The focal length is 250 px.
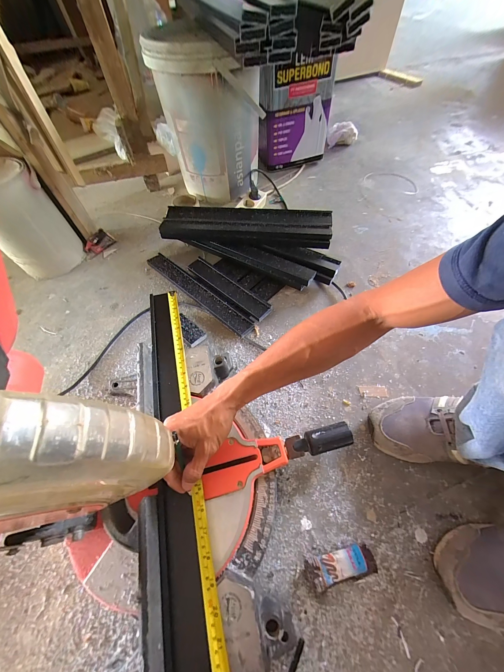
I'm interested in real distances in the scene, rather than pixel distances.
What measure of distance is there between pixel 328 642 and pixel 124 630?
27.6cm

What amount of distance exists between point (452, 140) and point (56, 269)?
4.820ft

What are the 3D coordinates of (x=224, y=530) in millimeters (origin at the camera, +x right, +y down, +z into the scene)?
(-37, 265, 339)

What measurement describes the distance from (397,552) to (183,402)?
0.40m

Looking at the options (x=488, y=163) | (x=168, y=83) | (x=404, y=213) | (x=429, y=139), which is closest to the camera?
(x=168, y=83)

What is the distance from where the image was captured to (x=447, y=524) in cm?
38.7

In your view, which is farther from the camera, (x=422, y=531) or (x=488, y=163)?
(x=488, y=163)

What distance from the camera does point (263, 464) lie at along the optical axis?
38.8cm

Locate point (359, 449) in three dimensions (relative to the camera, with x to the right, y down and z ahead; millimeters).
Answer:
(194, 206, 449)

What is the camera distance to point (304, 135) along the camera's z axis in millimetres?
863

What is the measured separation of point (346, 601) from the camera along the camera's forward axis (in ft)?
1.15

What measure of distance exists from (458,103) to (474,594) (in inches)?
66.86

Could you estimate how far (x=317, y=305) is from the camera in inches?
24.32

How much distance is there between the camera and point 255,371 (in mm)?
344

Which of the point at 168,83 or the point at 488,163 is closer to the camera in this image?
the point at 168,83

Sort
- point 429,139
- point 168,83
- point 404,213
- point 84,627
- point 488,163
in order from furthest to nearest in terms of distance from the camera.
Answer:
point 429,139 > point 488,163 > point 404,213 > point 168,83 > point 84,627

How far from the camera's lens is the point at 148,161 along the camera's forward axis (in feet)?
2.67

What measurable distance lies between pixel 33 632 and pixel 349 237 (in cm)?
99.5

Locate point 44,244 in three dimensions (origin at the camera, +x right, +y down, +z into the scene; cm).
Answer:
(-53.1, -23.5, 63.6)

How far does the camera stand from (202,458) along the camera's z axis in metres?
0.32

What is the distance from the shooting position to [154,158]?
812 millimetres

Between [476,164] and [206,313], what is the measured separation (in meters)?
1.10

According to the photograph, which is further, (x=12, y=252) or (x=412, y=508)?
(x=12, y=252)
